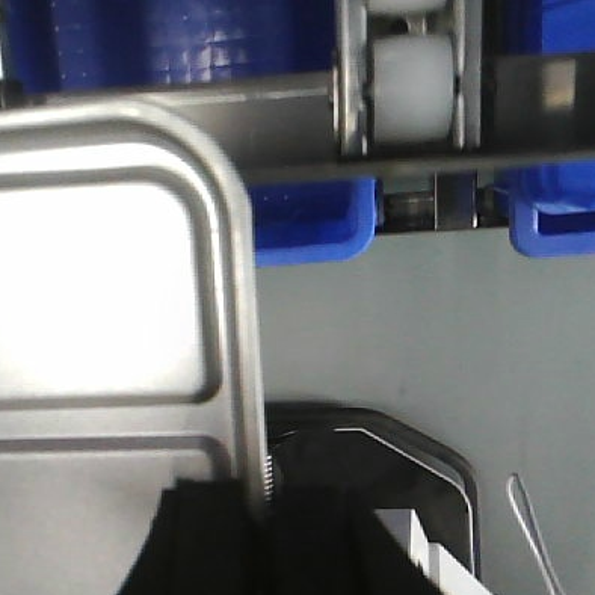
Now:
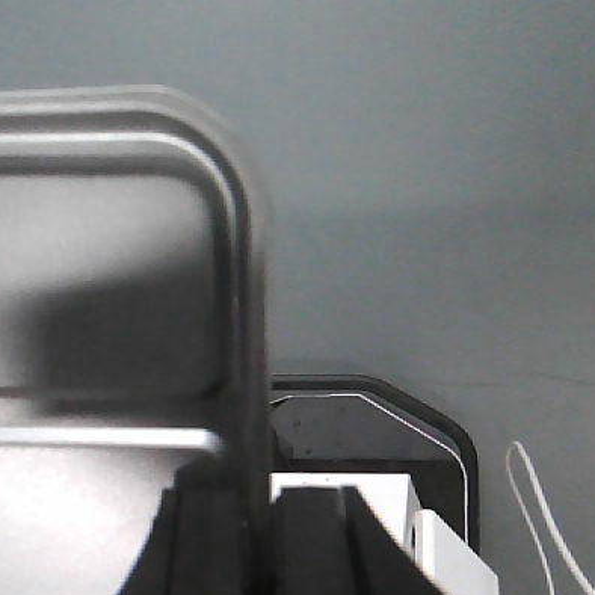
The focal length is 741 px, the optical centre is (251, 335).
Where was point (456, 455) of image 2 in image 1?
[460, 487]
